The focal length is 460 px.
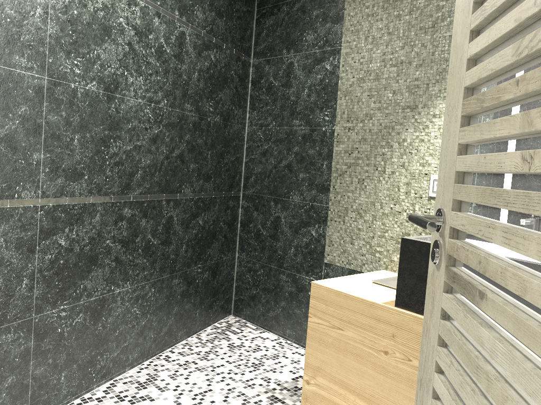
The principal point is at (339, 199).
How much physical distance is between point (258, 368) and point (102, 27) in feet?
7.19

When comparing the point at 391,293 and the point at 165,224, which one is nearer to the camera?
the point at 391,293

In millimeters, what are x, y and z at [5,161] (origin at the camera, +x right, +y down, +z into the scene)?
(-1397, -157, 1929)

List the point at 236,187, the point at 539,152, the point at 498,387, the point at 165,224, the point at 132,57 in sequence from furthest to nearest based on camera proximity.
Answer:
1. the point at 236,187
2. the point at 165,224
3. the point at 132,57
4. the point at 498,387
5. the point at 539,152

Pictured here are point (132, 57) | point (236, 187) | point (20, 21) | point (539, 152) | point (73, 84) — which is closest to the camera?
point (539, 152)

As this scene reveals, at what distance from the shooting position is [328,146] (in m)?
3.28

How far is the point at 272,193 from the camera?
368 cm

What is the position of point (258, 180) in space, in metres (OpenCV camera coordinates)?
(-0.67, -0.15, 3.80)

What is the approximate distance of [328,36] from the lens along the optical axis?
130 inches

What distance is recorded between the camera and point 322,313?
240 centimetres

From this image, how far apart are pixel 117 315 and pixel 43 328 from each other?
49cm

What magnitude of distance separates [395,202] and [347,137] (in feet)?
1.97

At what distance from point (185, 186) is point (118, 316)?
3.10 feet

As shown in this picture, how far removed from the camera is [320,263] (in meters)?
3.31

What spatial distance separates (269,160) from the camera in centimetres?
372

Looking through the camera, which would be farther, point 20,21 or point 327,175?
point 327,175

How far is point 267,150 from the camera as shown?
3.73 meters

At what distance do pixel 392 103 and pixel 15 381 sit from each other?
7.98ft

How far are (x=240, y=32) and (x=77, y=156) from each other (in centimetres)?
186

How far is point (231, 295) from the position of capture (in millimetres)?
3968

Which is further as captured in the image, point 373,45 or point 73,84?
point 373,45

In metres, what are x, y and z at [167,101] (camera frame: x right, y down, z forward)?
(-1.08, -0.61, 2.90)

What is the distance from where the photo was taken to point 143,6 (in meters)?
2.61
